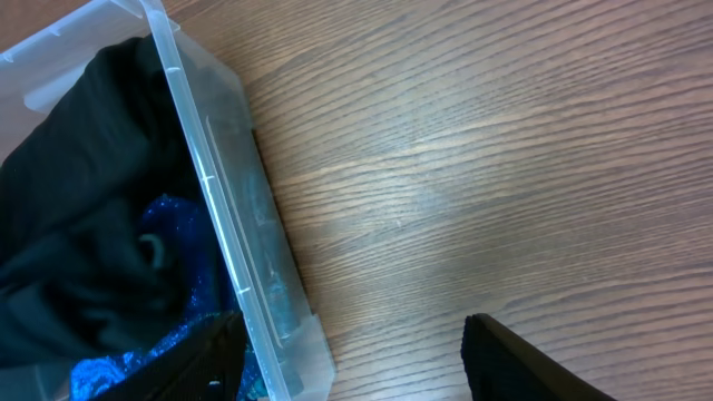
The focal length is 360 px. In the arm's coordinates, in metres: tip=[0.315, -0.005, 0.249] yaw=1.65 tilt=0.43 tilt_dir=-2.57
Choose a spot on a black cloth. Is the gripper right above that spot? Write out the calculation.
Black cloth: at (93, 304)
Spot straight below the gripper: (411, 222)
Offset right in the image: about -0.217 m
Offset up in the image: about -0.050 m
Image right, in the arm's axes = (cos(yaw), sin(yaw)) = (cos(1.65), sin(1.65)) = (-0.079, 0.997)
Image up, in the arm's axes = (-sin(yaw), cos(yaw)) = (-0.997, -0.079)
Move = offset right * image right + offset up * image up = -0.217 * (-0.079, 0.997) + (-0.050) * (-0.997, -0.079) = (0.067, -0.212) m
Goal = tip + move = (0.315, -0.005) + (0.067, -0.212) = (0.382, -0.217) m
Distance to move = sqrt(0.067^2 + (-0.212)^2) = 0.222 m
Lined up (within 0.02 m)? 0.222 >= 0.02, so no
